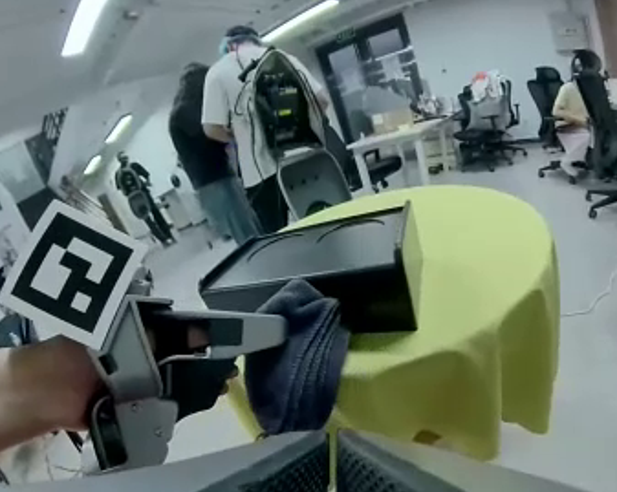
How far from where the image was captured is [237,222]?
167.8 cm

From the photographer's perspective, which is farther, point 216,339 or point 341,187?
point 341,187

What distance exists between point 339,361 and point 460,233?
11.39 inches

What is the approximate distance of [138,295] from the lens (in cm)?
15.6

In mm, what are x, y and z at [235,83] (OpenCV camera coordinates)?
(-330, -732, 1184)

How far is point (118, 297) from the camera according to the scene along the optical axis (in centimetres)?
13.9

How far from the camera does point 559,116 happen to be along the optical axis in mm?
1943

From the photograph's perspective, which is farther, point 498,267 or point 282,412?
point 498,267

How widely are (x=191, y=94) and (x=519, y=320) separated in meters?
1.744

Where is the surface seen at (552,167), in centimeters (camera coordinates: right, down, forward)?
(262.6, -98.9, 242.4)

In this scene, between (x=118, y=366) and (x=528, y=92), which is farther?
(x=528, y=92)

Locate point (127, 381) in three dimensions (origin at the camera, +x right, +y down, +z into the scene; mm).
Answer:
(-109, 75, 137)

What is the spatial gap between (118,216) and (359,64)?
5.413m

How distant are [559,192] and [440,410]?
2841 mm

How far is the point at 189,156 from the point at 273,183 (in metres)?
0.600

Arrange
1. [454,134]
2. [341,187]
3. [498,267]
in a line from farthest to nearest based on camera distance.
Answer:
[454,134] → [341,187] → [498,267]

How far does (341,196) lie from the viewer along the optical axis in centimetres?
134.9

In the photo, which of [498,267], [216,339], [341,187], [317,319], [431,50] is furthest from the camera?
[431,50]

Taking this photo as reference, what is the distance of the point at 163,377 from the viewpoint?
0.565 ft

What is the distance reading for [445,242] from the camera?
0.377 metres

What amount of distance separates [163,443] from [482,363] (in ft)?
0.879

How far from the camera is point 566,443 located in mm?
509

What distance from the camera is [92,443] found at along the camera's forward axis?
127mm
